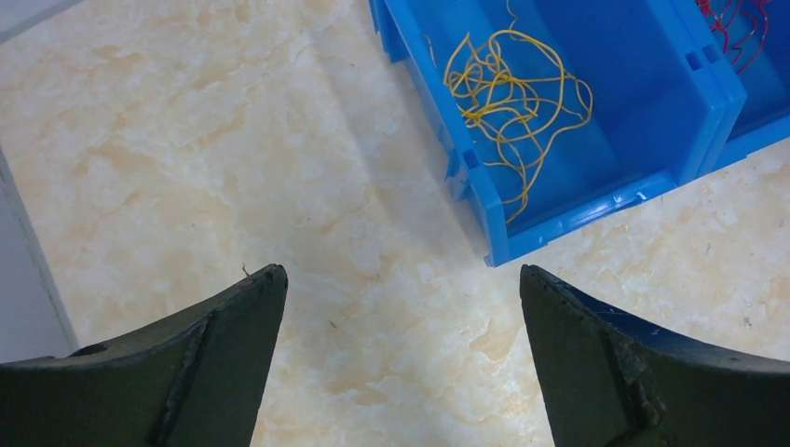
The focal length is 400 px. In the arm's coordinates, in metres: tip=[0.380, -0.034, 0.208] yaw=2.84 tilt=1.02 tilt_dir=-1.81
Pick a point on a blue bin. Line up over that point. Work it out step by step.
Blue bin: pixel (654, 69)
Spot straight below the gripper: (426, 280)
Offset right in the image ≈ 0.151 m
Offset up in the image ≈ 0.131 m
Image right, in the arm's axes = (cos(yaw), sin(yaw)) = (cos(2.84), sin(2.84)) = (-0.955, 0.297)
Image up, in the arm's axes = (-sin(yaw), cos(yaw)) = (-0.297, -0.955)
Move = offset right · image right + offset up · image up = 0.151 · (-0.955, 0.297) + 0.131 · (-0.297, -0.955) = (-0.183, -0.080) m
New position = tip + move = (0.380, -0.034) + (-0.183, -0.080) = (0.197, -0.114) m
Length of the move = √((-0.183)² + (-0.080)²) = 0.200 m
Lined up before moving (within 0.02 m)? 0.200 ≥ 0.02, so no
